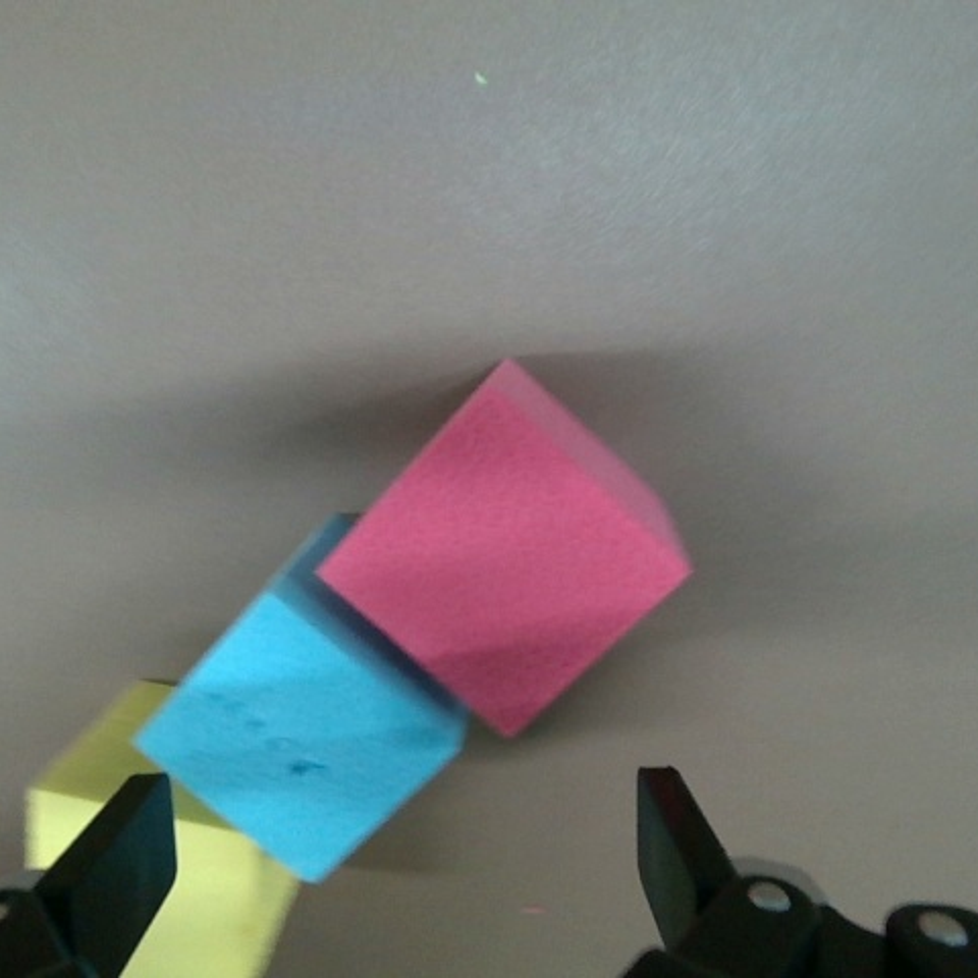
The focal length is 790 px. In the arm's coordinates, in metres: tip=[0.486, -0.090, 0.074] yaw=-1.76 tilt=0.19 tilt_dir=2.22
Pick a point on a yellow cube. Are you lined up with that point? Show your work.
Yellow cube: at (221, 917)
Spot straight below the gripper: (423, 723)
Error right in the image ~ -0.057 m
Error up in the image ~ -0.063 m
Image right, in the arm's axes = (cos(yaw), sin(yaw)) = (cos(-1.76), sin(-1.76)) = (-0.188, -0.982)
Image up, in the arm's axes = (-sin(yaw), cos(yaw)) = (0.982, -0.188)
Move = error right * image right + error up * image up = -0.057 * (-0.188, -0.982) + (-0.063) * (0.982, -0.188) = (-0.051, 0.068) m
Target = tip + move = (0.486, -0.090) + (-0.051, 0.068) = (0.435, -0.022) m
Length of the move = sqrt((-0.051)**2 + 0.068**2) = 0.085 m
Lined up (within 0.02 m)? 0.085 >= 0.02, so no
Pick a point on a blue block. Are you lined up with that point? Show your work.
Blue block: at (306, 728)
Spot straight below the gripper: (423, 723)
Error right in the image ~ -0.028 m
Error up in the image ~ -0.002 m
Image right, in the arm's axes = (cos(yaw), sin(yaw)) = (cos(-1.76), sin(-1.76)) = (-0.188, -0.982)
Image up, in the arm's axes = (-sin(yaw), cos(yaw)) = (0.982, -0.188)
Move = error right * image right + error up * image up = -0.028 * (-0.188, -0.982) + (-0.002) * (0.982, -0.188) = (0.003, 0.028) m
Target = tip + move = (0.486, -0.090) + (0.003, 0.028) = (0.489, -0.062) m
Length of the move = sqrt(0.003**2 + 0.028**2) = 0.028 m
Lined up (within 0.02 m)? 0.028 >= 0.02, so no
